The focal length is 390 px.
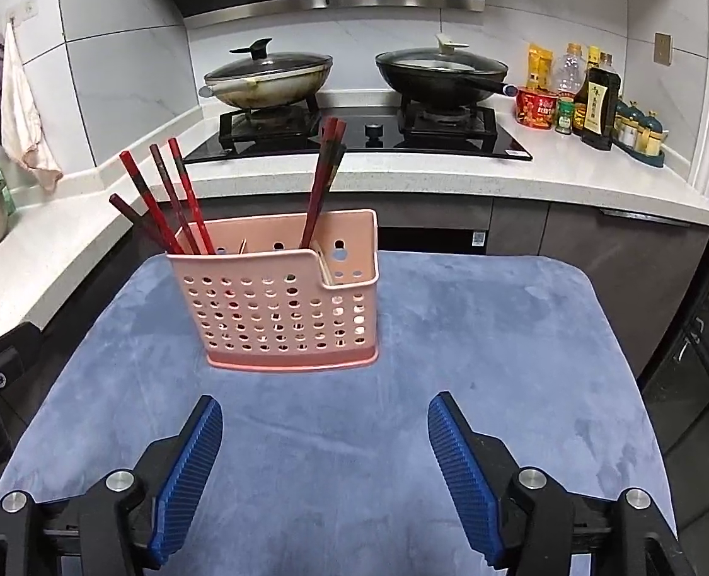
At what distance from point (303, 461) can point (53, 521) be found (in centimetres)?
27.6

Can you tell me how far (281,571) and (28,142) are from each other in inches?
34.79

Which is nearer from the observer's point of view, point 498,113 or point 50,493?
point 50,493

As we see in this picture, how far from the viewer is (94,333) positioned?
441mm

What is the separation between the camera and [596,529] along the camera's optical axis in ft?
0.209

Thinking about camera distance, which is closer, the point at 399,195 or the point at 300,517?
the point at 300,517

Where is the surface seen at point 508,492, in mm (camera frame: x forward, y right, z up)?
(75, 36, -46)

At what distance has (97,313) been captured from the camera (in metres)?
0.561

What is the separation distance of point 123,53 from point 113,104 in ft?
0.480

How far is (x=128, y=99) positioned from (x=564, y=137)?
1.147m

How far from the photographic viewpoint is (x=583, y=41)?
0.905 metres

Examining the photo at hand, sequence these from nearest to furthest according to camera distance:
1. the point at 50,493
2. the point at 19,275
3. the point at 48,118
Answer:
the point at 50,493 < the point at 19,275 < the point at 48,118

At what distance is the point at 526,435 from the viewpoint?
0.321 meters

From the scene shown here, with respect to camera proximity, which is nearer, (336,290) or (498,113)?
(336,290)

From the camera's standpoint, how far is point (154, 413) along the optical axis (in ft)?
1.149

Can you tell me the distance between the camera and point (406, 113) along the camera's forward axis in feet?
2.973

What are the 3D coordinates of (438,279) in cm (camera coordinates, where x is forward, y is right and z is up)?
(50.4, 11.0, 1.2)

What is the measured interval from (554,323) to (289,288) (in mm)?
320

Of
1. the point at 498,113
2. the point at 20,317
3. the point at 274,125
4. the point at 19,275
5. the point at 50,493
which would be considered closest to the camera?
the point at 50,493

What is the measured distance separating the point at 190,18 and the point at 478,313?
3.794 ft

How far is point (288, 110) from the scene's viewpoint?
2.990ft

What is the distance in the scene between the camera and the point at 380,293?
0.487 m

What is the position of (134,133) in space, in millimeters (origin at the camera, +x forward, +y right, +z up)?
(813, -543, 396)
